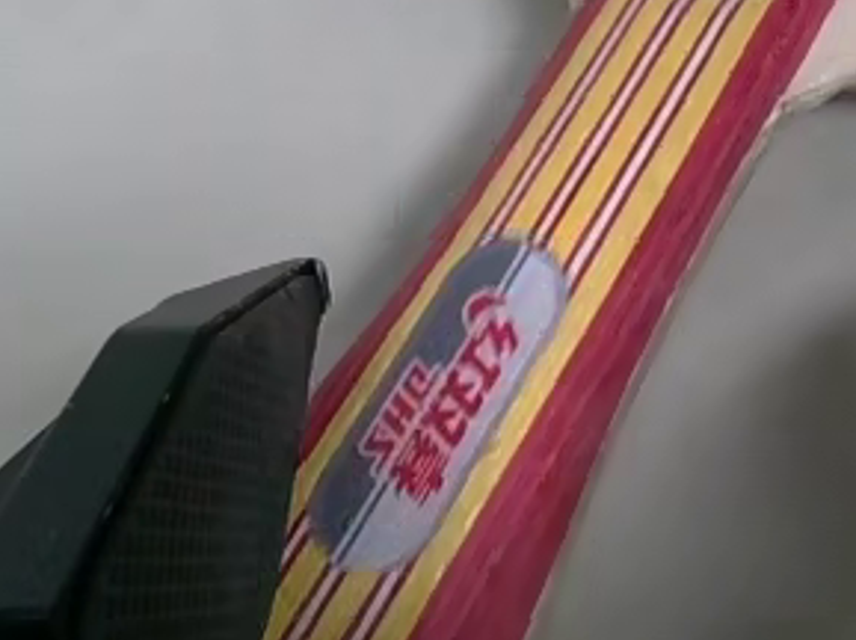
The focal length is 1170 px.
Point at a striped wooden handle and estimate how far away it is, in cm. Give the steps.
Pixel: (460, 428)
Edge pixels: (419, 269), (635, 372)
Size in the image = √((635 - 419)² + (372 - 269)²) = 239 px
Actual size ≈ 2.3 cm
Distance from the camera = focal length × actual size / size in the image = 1170 × 2.3 / 239 = 11.3 cm
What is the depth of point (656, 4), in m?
0.12
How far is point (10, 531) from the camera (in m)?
0.06
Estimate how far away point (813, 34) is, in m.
0.12
